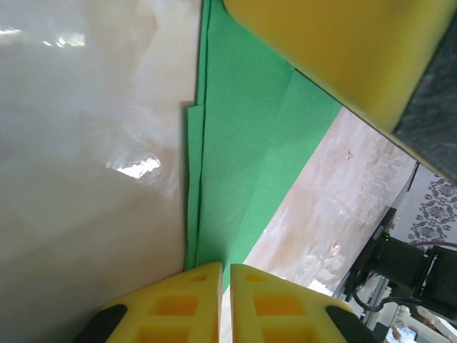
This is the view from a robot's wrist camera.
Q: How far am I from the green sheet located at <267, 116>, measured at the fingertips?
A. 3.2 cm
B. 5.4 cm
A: B
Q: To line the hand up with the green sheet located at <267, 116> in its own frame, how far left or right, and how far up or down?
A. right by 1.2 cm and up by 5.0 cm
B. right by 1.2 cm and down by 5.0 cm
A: A
